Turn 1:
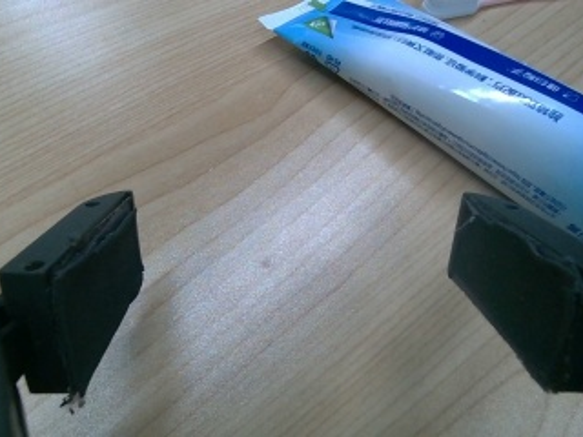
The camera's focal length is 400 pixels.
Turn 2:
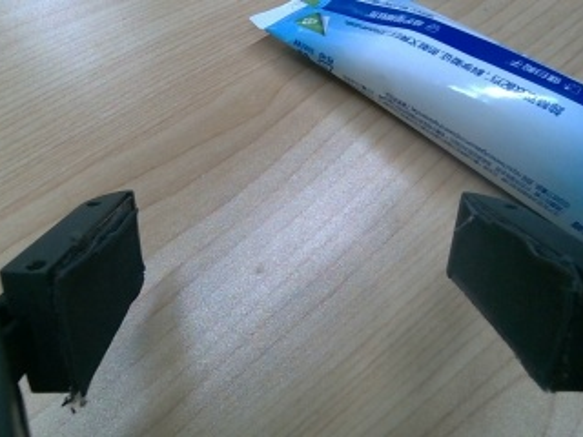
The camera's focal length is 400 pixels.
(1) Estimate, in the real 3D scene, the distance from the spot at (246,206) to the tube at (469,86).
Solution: My estimate is 8.0 centimeters.
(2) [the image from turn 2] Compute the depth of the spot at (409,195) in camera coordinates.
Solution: I'd say 13.8 centimeters.
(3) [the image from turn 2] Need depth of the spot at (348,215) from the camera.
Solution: Maybe 13.3 centimeters.
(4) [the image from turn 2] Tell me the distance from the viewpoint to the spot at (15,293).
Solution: 6.4 centimeters from the camera.
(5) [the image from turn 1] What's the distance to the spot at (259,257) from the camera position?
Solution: Maybe 12.5 centimeters.
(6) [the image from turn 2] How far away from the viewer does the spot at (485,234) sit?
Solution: Estimated at 8.6 centimeters.
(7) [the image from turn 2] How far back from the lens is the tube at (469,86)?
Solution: Around 12.6 centimeters.
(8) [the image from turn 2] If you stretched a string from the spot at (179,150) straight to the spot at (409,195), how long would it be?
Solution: Close to 8.2 centimeters.
